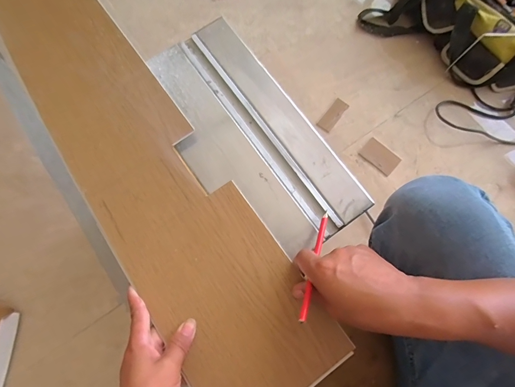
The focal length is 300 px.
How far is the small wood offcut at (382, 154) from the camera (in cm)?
72.7
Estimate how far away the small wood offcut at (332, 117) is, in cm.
75.6
